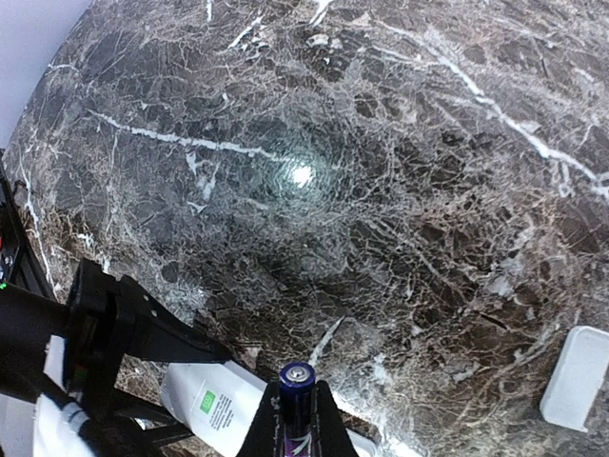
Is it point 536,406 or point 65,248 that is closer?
point 536,406

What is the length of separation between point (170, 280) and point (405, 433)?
18.4 cm

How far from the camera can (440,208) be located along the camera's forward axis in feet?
0.546

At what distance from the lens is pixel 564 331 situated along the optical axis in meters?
0.130

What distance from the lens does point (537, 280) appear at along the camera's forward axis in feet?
0.462

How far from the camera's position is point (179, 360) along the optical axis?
155mm

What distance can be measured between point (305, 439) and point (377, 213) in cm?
12.3

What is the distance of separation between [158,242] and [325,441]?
0.205 metres

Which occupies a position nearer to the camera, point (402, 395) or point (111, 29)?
point (402, 395)

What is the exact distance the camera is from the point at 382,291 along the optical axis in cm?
17.1

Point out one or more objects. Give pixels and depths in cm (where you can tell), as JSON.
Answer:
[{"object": "glossy marble table", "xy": [302, 175], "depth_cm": 19.8}, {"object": "battery", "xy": [296, 389], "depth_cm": 8.6}, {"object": "white slab", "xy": [577, 379]}]

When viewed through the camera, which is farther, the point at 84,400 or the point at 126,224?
the point at 126,224

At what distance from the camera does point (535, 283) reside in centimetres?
14.1

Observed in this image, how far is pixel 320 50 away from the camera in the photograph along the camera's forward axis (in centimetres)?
21.0

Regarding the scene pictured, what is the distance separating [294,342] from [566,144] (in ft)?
0.666

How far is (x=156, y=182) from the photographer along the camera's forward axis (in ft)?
0.794

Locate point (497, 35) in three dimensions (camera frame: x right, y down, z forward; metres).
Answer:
(0.137, -0.132, 0.166)

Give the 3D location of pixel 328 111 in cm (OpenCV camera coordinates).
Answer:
(2.1, -7.5, 19.9)
